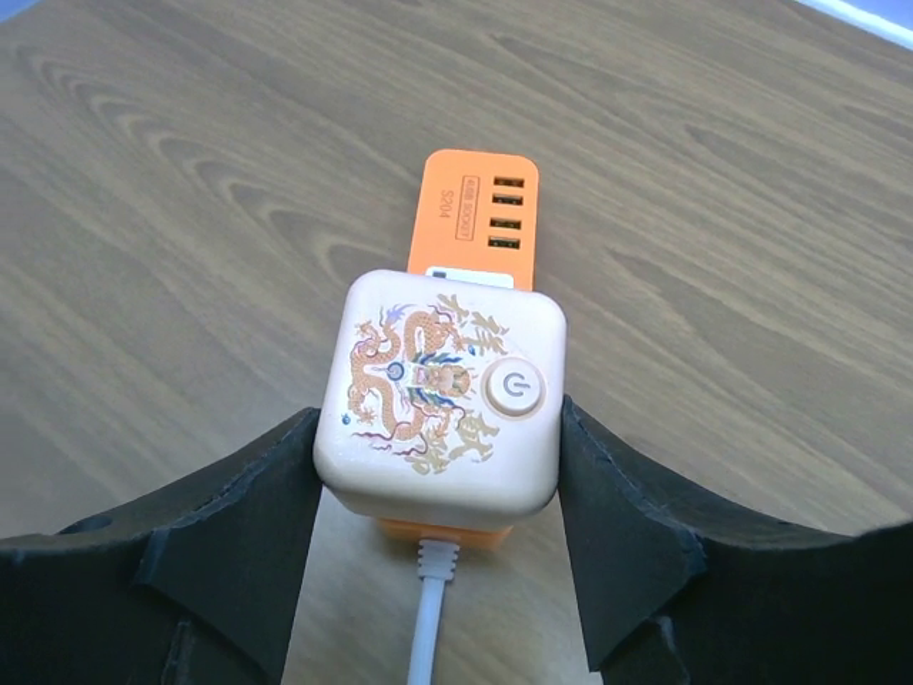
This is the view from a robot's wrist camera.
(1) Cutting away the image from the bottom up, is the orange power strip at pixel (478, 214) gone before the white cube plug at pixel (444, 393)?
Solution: no
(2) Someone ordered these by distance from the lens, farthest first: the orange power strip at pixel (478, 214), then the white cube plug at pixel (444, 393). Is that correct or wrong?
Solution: correct
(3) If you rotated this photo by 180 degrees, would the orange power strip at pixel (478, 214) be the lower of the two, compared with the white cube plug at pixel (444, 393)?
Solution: yes
